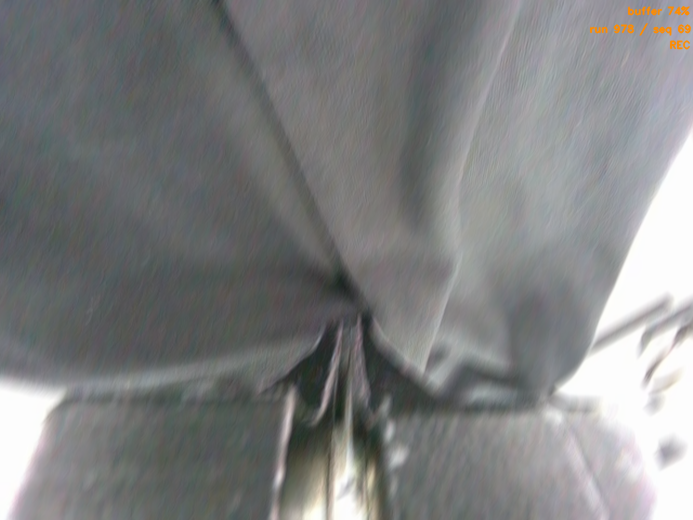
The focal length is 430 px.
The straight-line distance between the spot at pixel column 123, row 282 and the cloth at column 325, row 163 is 2.2 in.
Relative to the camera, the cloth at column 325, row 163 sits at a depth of 3.8 in.
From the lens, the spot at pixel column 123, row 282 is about 4.0 in away.
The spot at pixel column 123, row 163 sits 3.2 in from the camera.
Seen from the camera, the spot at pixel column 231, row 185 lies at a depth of 3.7 in.
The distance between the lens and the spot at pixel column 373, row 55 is 3.2 in.
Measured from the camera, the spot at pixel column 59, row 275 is 3.7 in away.
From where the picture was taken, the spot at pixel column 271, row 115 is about 3.4 in away.
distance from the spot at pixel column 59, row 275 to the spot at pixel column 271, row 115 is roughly 2.3 in
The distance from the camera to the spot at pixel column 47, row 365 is 4.1 in.
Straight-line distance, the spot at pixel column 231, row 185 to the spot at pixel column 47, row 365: 2.6 in.
